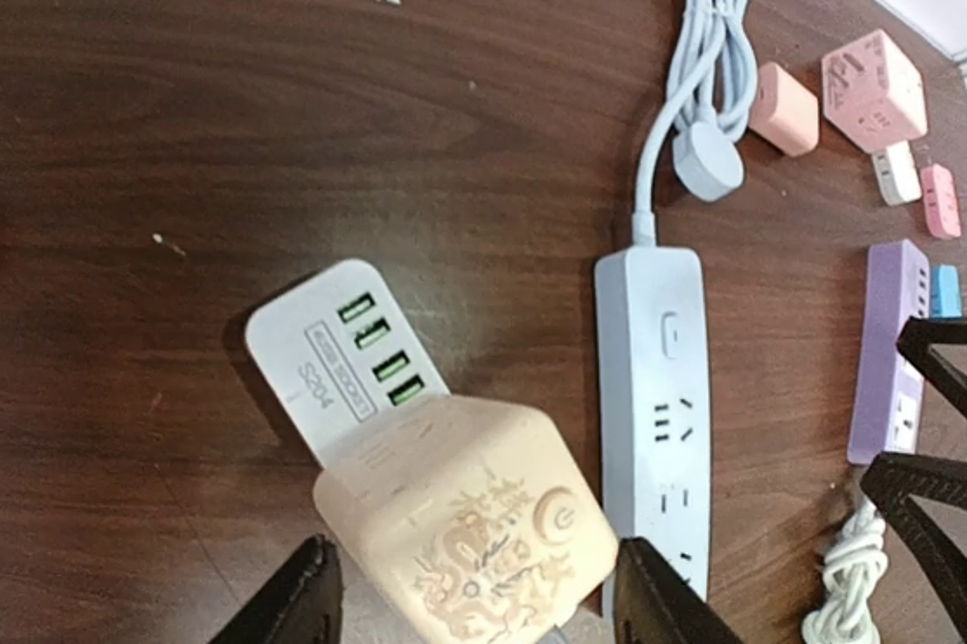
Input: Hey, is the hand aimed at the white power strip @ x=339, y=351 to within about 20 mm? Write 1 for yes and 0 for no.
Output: 0
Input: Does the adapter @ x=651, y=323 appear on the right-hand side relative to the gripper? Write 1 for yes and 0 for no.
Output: 1
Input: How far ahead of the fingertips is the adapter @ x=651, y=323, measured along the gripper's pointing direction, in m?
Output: The forward offset of the adapter @ x=651, y=323 from the gripper's fingertips along the gripper's pointing direction is 0.139 m.
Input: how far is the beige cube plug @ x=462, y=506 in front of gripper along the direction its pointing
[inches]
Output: Ignoring sideways offset, the beige cube plug @ x=462, y=506 is ahead of the fingertips along the gripper's pointing direction by 1.0 in.
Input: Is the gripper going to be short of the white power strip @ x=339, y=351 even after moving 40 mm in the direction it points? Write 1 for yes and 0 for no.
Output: 1
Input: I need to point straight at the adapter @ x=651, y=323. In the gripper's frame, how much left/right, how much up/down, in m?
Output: Aligning the claw with the adapter @ x=651, y=323 in the gripper's frame takes 0.072 m to the right and 0.031 m down.
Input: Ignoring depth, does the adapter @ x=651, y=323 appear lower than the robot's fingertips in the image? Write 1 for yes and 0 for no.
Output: 0.
